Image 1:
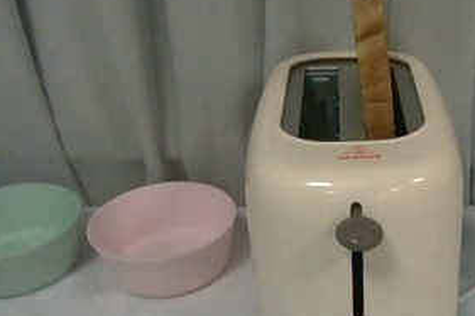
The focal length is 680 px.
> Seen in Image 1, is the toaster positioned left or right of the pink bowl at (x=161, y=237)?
right
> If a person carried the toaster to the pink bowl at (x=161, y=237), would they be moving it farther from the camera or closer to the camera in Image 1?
farther
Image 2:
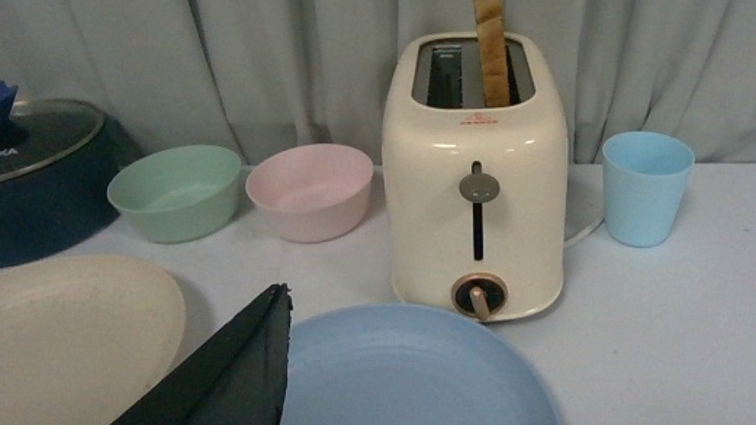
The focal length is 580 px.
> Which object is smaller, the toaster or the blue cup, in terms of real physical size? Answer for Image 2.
blue cup
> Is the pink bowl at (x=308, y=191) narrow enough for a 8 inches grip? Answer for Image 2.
Yes.
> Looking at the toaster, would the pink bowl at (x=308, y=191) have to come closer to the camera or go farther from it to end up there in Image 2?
closer
